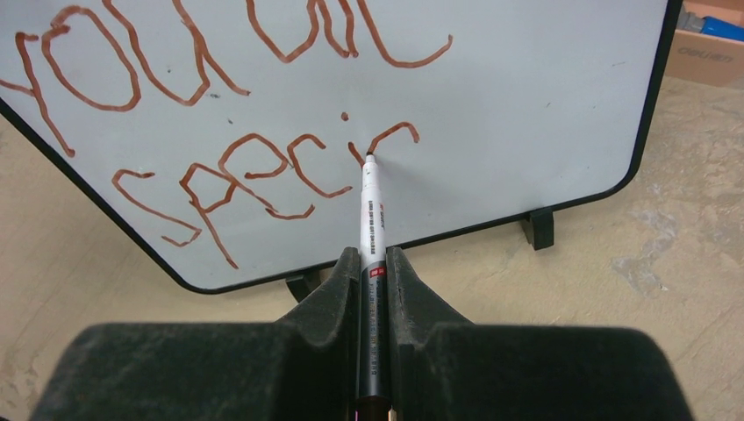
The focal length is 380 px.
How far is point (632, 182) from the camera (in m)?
0.261
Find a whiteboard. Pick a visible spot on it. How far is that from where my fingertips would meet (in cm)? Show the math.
Where the fingertips would meet: pixel (375, 256), depth ≈ 15.0 cm
Whiteboard: pixel (208, 107), depth ≈ 17.4 cm
Forward = object depth − fingertip depth = 17.4 − 15.0 = 2.4 cm
Right of the fingertips ≈ -7.7 cm
Down from the fingertips ≈ -6.6 cm
Distance = √(forward² + right² + down²) = √(2.4² + (-7.7)² + (-6.6)²) = 10.4 cm
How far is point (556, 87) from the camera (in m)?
0.175
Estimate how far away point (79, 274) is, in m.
0.305
